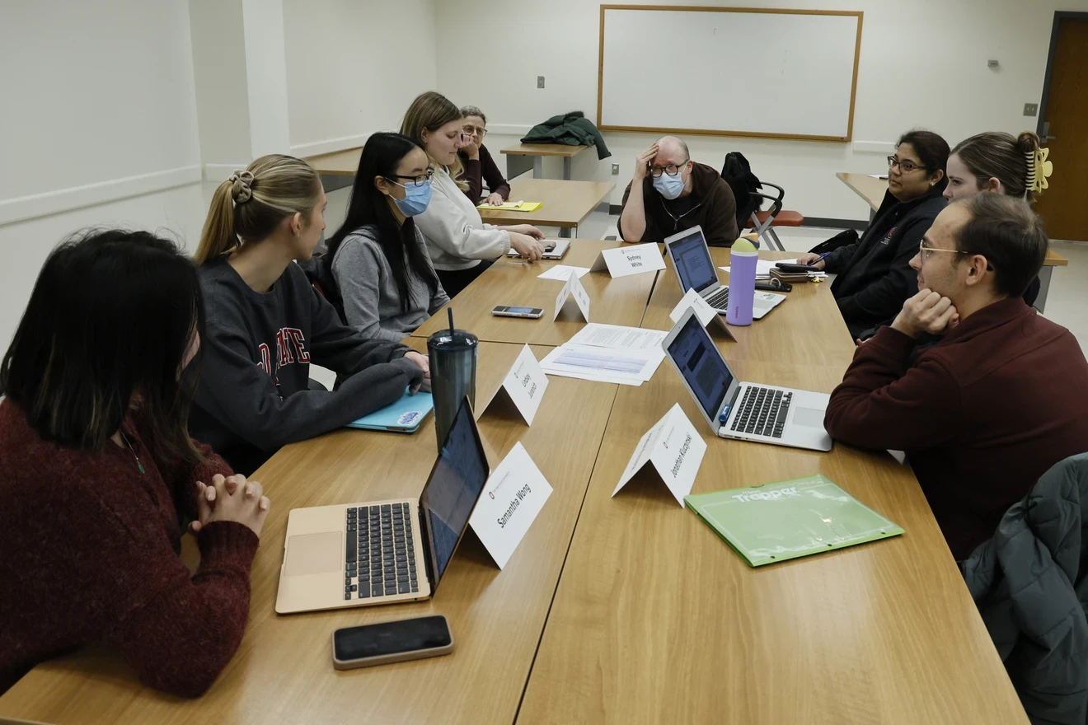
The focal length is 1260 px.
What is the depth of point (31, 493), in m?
1.420
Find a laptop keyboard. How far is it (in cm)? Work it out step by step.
Location: (379, 552)
Endpoints: (376, 598), (383, 503)
Size in the image = √((383 - 376)² + (598 - 503)²) = 95 px
Real size ≈ 12.7 cm
Distance = focal length × real size / size in the image = 1260 × 12.7 / 95 = 168.4 cm
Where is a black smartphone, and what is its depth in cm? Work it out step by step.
Location: (391, 642)
Endpoints: (333, 650), (451, 633)
Size in the image = √((451 - 333)² + (650 - 633)²) = 119 px
Real size ≈ 14.3 cm
Distance = focal length × real size / size in the image = 1260 × 14.3 / 119 = 151.4 cm
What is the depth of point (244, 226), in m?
2.220
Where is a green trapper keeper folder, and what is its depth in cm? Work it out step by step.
Location: (789, 518)
Endpoints: (689, 507), (902, 530)
Size in the image = √((902 - 689)² + (530 - 507)²) = 214 px
Real size ≈ 31.1 cm
Distance = focal length × real size / size in the image = 1260 × 31.1 / 214 = 183.1 cm
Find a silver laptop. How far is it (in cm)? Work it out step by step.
Location: (384, 535)
Endpoints: (275, 609), (486, 465)
Size in the image = √((486 - 275)² + (609 - 465)²) = 255 px
Real size ≈ 33.9 cm
Distance = focal length × real size / size in the image = 1260 × 33.9 / 255 = 167.5 cm
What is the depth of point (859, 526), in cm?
180.9
